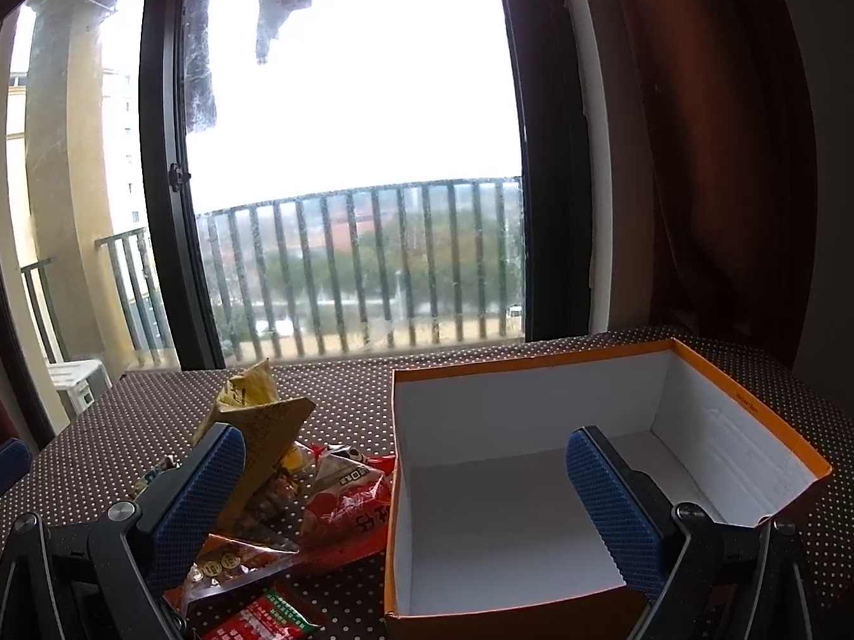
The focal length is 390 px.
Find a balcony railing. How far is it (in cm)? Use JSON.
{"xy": [422, 263], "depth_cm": 78.8}
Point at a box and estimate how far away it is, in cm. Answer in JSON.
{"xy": [503, 580], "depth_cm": 23.2}
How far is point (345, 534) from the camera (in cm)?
24.9
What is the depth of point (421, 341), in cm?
85.2
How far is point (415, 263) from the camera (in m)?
0.788
